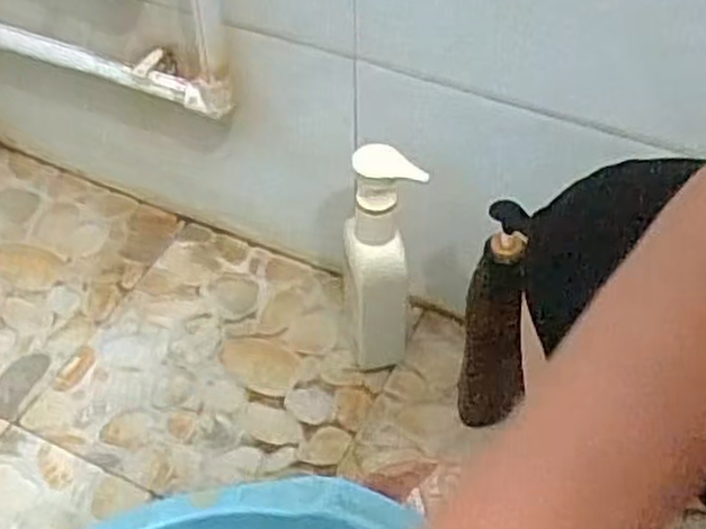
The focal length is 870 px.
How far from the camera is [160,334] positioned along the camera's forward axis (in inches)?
34.55

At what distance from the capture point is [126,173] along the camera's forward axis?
3.264ft

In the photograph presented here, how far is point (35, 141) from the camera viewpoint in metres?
1.010

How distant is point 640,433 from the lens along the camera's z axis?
0.992 ft

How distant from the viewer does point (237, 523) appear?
1.937ft

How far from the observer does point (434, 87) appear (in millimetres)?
703

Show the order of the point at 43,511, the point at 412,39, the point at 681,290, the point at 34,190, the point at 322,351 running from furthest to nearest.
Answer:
the point at 34,190
the point at 322,351
the point at 43,511
the point at 412,39
the point at 681,290

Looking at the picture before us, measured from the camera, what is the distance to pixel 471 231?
2.584ft

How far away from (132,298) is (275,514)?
1.278ft

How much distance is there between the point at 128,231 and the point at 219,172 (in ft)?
0.447

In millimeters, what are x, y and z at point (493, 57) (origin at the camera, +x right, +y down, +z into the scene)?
(109, -159, 662)

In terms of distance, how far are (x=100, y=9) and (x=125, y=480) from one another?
43.6 centimetres

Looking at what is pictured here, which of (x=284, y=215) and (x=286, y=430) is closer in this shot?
(x=286, y=430)

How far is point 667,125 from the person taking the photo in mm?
646

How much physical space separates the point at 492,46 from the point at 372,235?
18.4 centimetres

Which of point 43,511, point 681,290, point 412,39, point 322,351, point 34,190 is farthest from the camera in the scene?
point 34,190

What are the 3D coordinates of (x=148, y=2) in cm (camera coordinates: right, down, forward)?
(-18.7, -23.9, 79.3)

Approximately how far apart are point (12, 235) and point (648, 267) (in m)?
0.807

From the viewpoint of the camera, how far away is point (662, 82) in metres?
0.626

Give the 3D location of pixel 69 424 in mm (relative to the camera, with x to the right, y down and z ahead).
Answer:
(-264, 149, 820)

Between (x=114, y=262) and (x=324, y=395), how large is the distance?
0.279 metres

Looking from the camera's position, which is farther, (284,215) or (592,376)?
(284,215)

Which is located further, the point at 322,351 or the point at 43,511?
the point at 322,351
